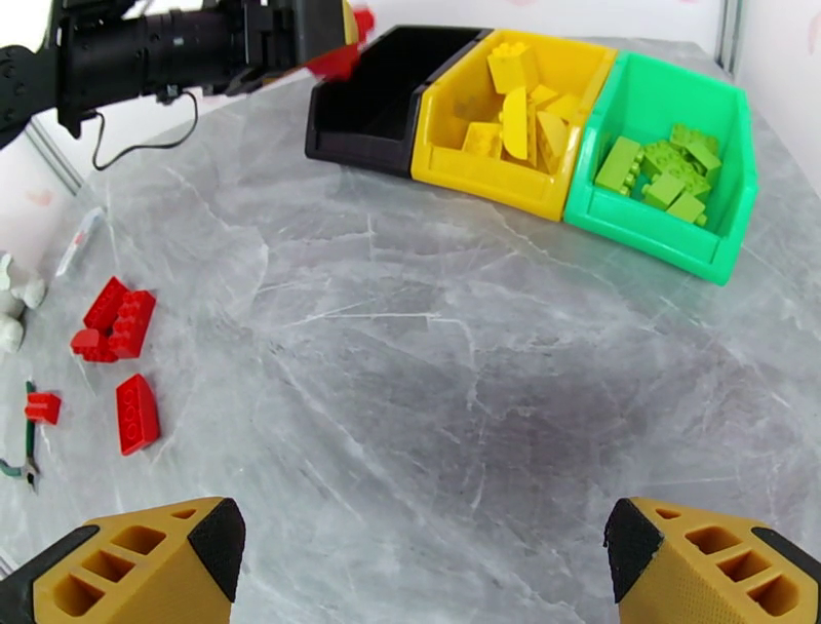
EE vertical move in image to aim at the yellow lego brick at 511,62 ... Up
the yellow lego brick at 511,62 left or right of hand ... Right
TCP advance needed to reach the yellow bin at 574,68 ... 33.3 cm
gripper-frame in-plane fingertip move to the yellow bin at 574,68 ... Right: 13.6 cm, up: 13.3 cm
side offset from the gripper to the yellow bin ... Right: 13.6 cm
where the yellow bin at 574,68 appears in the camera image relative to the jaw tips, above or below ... Above
